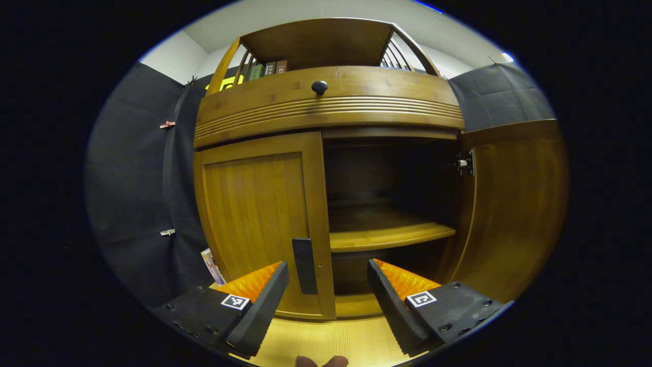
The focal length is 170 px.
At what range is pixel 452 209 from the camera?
0.27 meters

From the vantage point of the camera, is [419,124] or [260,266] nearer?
[419,124]

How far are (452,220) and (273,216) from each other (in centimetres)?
35.8

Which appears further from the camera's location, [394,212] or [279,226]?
[394,212]

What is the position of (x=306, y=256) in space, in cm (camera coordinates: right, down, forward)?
(-3.0, 12.6, 23.7)

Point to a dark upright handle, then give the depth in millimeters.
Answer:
[305,265], 239 millimeters

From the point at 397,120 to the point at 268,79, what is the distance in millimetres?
258

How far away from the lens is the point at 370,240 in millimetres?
285

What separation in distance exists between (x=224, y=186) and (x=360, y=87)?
31.9cm

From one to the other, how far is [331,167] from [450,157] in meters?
0.41

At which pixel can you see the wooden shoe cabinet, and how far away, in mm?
(326, 109), 237 mm

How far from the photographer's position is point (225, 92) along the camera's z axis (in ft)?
0.82

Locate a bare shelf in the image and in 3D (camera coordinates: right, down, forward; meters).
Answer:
(387,235), at (0.124, 0.109, 0.297)

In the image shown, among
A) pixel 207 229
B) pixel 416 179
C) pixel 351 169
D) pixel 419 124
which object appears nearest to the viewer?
pixel 419 124

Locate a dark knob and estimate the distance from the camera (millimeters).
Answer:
[319,86], 215 millimeters

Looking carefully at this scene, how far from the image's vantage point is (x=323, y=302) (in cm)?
28.4

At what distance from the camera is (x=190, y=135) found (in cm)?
66.1

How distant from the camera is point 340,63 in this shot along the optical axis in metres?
0.58

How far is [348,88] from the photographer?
23.0 cm

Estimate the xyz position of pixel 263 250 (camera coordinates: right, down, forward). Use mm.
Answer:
(-120, 140, 280)

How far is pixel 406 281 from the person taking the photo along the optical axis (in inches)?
3.56
